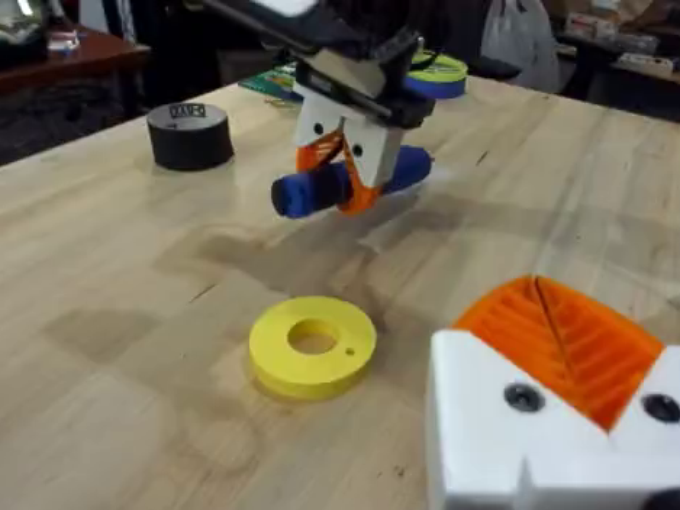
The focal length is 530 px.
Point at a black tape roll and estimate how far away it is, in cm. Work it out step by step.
Pixel: (187, 125)
Edge pixels: (151, 143), (228, 130)
Apparent size = √((228 - 151)² + (143 - 130)²) = 78 px
True size ≈ 8.1 cm
Distance from the camera = focal length · true size / apparent size = 530 · 8.1 / 78 = 55.0 cm
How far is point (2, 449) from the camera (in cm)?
29.5
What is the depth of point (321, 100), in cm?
42.5
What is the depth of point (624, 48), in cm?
177.8
